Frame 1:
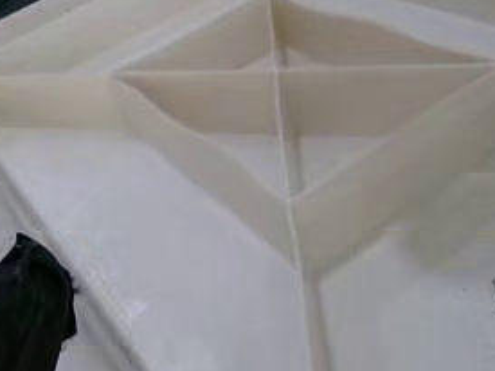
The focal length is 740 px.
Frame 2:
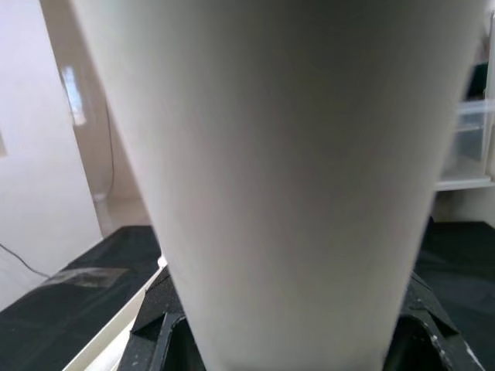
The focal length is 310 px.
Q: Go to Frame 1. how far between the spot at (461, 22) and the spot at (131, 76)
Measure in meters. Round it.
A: Around 0.16 m.
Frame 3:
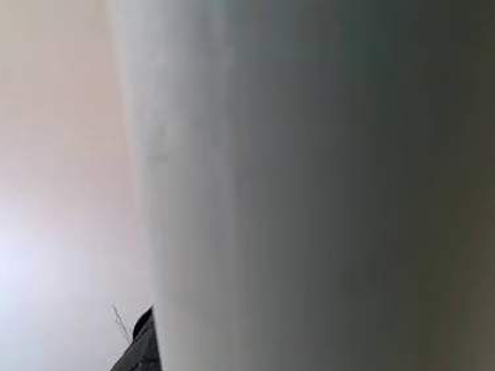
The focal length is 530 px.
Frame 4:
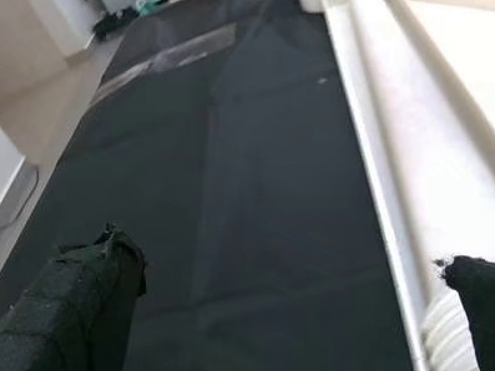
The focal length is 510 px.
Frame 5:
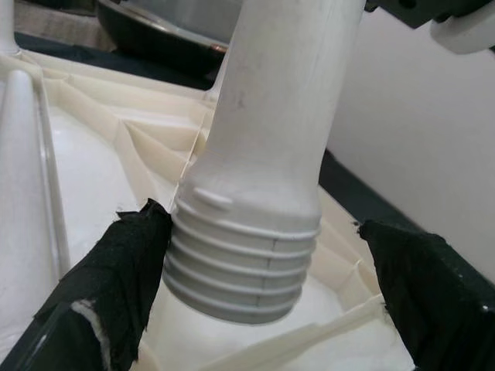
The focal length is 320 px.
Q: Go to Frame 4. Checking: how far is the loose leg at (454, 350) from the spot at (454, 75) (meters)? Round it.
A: Somewhere around 0.16 m.
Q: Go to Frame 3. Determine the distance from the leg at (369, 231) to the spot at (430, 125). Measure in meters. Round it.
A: Roughly 0.01 m.
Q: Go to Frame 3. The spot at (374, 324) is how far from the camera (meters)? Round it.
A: I'd estimate 0.05 m.
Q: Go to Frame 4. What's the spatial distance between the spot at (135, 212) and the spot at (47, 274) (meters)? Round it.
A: 0.24 m or so.
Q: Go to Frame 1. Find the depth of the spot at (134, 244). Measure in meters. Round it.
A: Roughly 0.29 m from the viewpoint.
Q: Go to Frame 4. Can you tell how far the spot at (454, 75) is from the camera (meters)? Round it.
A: The depth is 0.25 m.
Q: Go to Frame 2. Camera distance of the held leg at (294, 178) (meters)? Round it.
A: Approximately 0.04 m.
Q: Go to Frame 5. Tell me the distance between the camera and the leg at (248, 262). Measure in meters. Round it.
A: Maybe 0.09 m.
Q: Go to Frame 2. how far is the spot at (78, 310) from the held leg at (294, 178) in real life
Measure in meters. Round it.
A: About 0.55 m, straight-line.
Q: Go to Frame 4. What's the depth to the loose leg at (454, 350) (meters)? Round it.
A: I'd say 0.12 m.
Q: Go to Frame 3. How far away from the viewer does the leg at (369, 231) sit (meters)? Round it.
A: Approximately 0.05 m.
